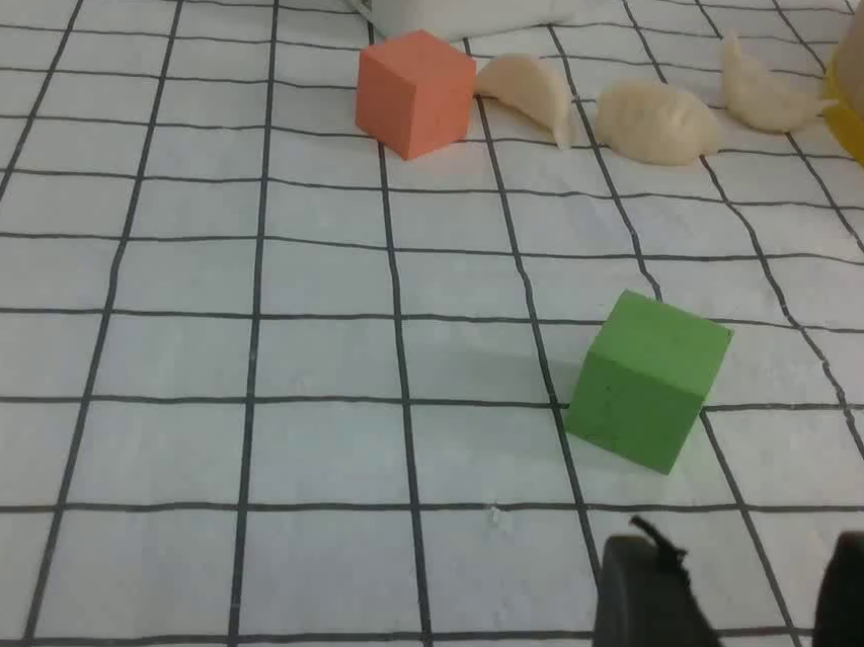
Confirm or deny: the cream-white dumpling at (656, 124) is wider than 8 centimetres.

No

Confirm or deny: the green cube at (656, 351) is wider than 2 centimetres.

Yes

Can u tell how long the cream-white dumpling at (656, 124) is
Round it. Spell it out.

Five centimetres

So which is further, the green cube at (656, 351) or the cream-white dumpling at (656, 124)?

The cream-white dumpling

